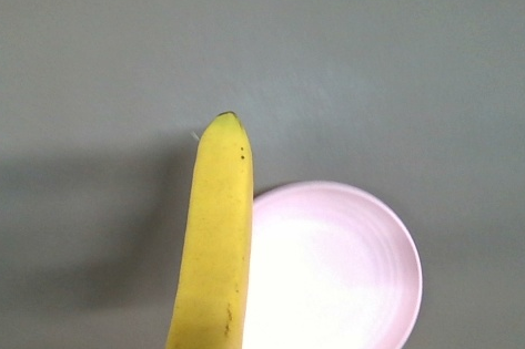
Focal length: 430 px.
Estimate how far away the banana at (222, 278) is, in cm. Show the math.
Real size: about 3.1 cm
Opposite edges: (180, 275), (247, 281)
Apparent size = sqrt((247 - 180)^2 + (281 - 275)^2) = 67 px
Depth = focal length * real size / apparent size = 430 * 3.1 / 67 = 19.9 cm
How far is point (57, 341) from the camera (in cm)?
38.4
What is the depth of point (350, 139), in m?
0.366
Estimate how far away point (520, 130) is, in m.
0.375
